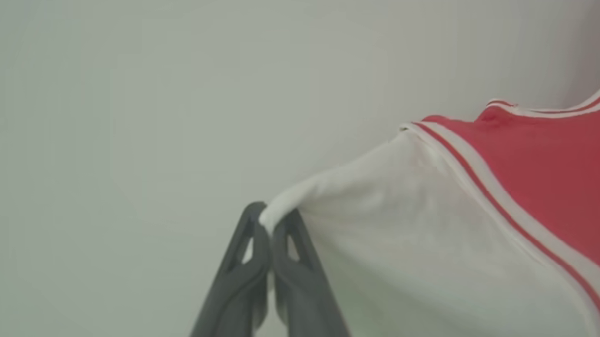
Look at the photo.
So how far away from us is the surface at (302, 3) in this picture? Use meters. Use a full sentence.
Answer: From where the picture was taken, the surface at (302, 3) is about 0.273 m away.
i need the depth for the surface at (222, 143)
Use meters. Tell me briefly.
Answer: The surface at (222, 143) is at a depth of 0.282 m.
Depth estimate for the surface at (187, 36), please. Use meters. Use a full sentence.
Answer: The range from the camera to the surface at (187, 36) is 0.264 m.
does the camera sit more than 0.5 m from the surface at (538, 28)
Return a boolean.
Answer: False
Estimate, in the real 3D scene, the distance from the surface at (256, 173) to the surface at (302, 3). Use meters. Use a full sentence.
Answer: The direct distance between the surface at (256, 173) and the surface at (302, 3) works out to 0.128 m.
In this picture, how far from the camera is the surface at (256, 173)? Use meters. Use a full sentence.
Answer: The surface at (256, 173) appears at a camera distance of 0.293 m.
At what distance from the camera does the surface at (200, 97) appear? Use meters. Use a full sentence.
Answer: The z-distance from the camera to the surface at (200, 97) is 0.273 m.
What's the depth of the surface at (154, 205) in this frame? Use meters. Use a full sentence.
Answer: Seen from the camera, the surface at (154, 205) lies at a depth of 0.280 m.
